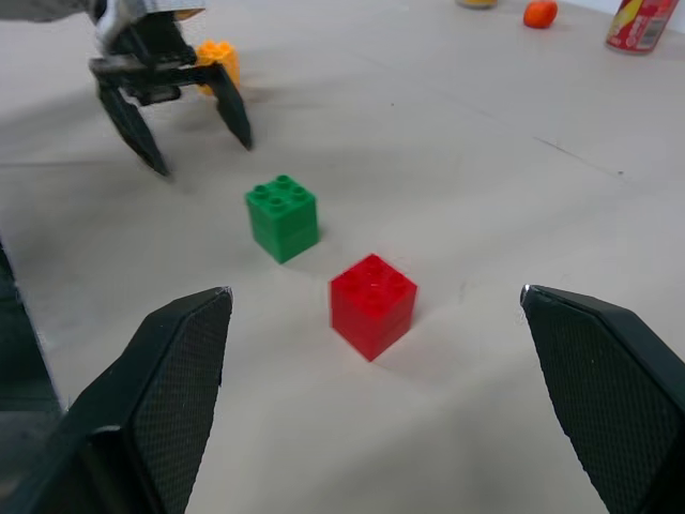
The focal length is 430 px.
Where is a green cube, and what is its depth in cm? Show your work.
Location: (282, 208)
Edges: (267, 183), (301, 252)
Size in pixels = √((301 - 267)² + (252 - 183)²) = 77 px
Physical size ≈ 4.5 cm
Depth = focal length · physical size / size in pixels = 430 · 4.5 / 77 = 25.1 cm
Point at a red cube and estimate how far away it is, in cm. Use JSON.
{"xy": [371, 295], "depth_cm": 19.1}
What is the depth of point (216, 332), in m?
0.09
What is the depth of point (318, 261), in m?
0.26
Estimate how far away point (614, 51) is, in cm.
49.3
